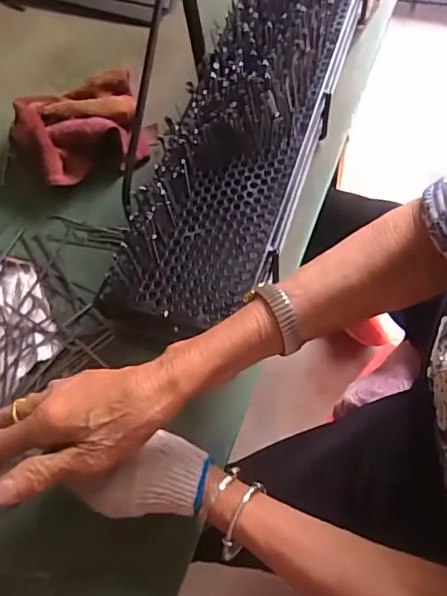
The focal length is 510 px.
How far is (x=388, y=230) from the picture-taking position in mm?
383

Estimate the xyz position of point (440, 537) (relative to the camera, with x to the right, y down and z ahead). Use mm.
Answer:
(229, 249, 535)

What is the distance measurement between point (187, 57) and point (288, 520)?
1.951ft

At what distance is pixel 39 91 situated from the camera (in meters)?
0.782

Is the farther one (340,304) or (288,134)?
(288,134)

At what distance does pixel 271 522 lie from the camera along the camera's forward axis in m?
0.399

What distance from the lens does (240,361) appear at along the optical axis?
0.369 meters

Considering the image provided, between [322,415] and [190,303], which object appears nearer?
[190,303]

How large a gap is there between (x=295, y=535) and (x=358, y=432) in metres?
0.241

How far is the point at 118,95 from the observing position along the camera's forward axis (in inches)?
26.90

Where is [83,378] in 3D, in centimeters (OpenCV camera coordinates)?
(-10.3, 5.9, 39.1)

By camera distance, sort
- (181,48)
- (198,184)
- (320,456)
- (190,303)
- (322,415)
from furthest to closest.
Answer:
(322,415) > (181,48) > (320,456) > (198,184) > (190,303)

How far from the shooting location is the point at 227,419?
555 mm

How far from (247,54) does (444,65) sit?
1.439 meters

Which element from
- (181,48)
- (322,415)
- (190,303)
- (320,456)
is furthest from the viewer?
(322,415)

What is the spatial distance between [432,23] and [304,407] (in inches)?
51.76

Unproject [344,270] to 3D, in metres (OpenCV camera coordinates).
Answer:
(0.093, -0.021, 0.381)

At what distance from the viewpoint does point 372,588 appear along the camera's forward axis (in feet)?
1.165

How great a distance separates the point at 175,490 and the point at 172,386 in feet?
0.409

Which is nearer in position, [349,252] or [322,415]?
[349,252]

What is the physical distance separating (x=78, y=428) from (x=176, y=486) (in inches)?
4.94

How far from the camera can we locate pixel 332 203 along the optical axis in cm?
70.1

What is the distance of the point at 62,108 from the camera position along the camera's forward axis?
25.27 inches
